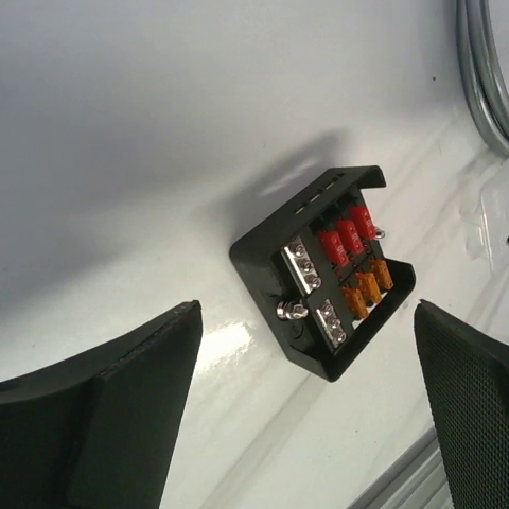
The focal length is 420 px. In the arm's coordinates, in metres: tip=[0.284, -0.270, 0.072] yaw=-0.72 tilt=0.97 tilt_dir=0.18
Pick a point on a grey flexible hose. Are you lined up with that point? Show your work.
Grey flexible hose: pixel (485, 90)
Spot straight below the gripper: (203, 276)
Gap right in the image ≈ 0.233 m
Gap up in the image ≈ 0.113 m
Image right, in the arm's axes = (cos(yaw), sin(yaw)) = (cos(-0.72), sin(-0.72)) = (0.752, -0.659)
Image up, in the arm's axes = (-sin(yaw), cos(yaw)) = (0.659, 0.752)
Move = gap right × image right + gap up × image up = 0.233 × (0.752, -0.659) + 0.113 × (0.659, 0.752) = (0.250, -0.069) m
Goal = tip + move = (0.284, -0.270) + (0.250, -0.069) = (0.534, -0.339) m
Distance to move = √(0.250² + (-0.069)²) = 0.259 m
Lined up (within 0.02 m)? 0.259 ≥ 0.02, so no
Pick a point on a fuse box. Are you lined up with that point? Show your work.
Fuse box: pixel (325, 286)
Spot straight below the gripper: (203, 276)
Gap right in the image ≈ 0.053 m
Gap up in the image ≈ -0.009 m
Image right, in the arm's axes = (cos(yaw), sin(yaw)) = (cos(-0.72), sin(-0.72)) = (0.752, -0.659)
Image up, in the arm's axes = (-sin(yaw), cos(yaw)) = (0.659, 0.752)
Move = gap right × image right + gap up × image up = 0.053 × (0.752, -0.659) + (-0.009) × (0.659, 0.752) = (0.034, -0.042) m
Goal = tip + move = (0.284, -0.270) + (0.034, -0.042) = (0.318, -0.312) m
Distance to move = √(0.034² + (-0.042)²) = 0.054 m
Lined up (within 0.02 m)? 0.054 ≥ 0.02, so no
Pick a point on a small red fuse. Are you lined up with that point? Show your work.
Small red fuse: pixel (346, 227)
Spot straight below the gripper: (203, 276)
Gap right in the image ≈ 0.066 m
Gap up in the image ≈ 0.020 m
Image right, in the arm's axes = (cos(yaw), sin(yaw)) = (cos(-0.72), sin(-0.72)) = (0.752, -0.659)
Image up, in the arm's axes = (-sin(yaw), cos(yaw)) = (0.659, 0.752)
Move = gap right × image right + gap up × image up = 0.066 × (0.752, -0.659) + 0.020 × (0.659, 0.752) = (0.063, -0.028) m
Goal = tip + move = (0.284, -0.270) + (0.063, -0.028) = (0.347, -0.298) m
Distance to move = √(0.063² + (-0.028)²) = 0.069 m
Lined up (within 0.02 m)? 0.069 ≥ 0.02, so no
